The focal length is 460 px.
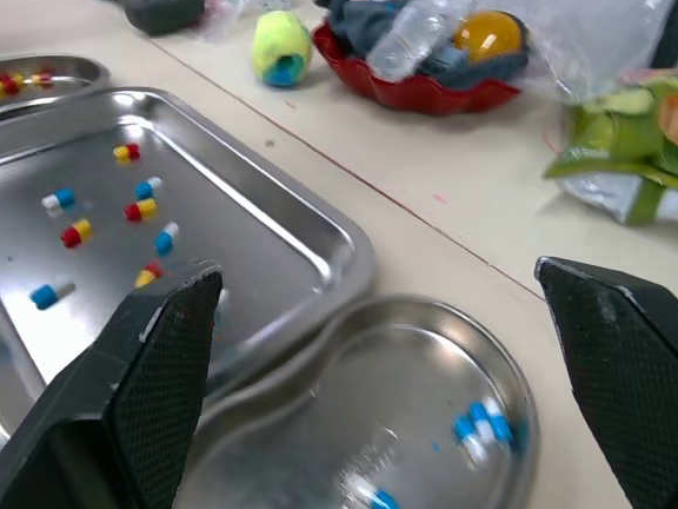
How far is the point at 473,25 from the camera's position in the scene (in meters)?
0.433

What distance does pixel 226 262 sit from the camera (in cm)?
28.9

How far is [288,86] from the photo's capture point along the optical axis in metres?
0.468

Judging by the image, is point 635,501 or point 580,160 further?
point 580,160

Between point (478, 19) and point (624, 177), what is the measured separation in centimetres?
22.0

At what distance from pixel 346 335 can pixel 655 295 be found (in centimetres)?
18.0

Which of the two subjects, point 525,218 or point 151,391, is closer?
point 151,391

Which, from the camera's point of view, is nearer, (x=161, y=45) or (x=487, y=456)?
(x=487, y=456)

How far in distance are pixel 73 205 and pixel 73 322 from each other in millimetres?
108

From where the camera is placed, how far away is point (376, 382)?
232mm

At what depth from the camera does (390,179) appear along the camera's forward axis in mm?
361

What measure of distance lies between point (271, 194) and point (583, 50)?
28.2 cm

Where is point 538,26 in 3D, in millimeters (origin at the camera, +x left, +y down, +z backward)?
(-191, -219, -433)

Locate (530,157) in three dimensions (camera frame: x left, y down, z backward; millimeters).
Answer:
(-169, -86, -403)

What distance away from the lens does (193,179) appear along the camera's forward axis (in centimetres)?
35.2

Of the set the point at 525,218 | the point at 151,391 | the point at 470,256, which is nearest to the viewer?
the point at 151,391

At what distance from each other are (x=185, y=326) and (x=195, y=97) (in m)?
0.414

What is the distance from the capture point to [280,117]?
42.4 centimetres

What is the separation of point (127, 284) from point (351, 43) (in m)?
0.327

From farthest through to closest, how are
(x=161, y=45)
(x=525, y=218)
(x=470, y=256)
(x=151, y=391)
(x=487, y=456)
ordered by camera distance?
(x=161, y=45)
(x=525, y=218)
(x=470, y=256)
(x=487, y=456)
(x=151, y=391)

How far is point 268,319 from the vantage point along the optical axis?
0.258m

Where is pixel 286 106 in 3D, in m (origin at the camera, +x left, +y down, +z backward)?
(0.051, -0.142, -0.441)

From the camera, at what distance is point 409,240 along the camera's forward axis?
0.310 m
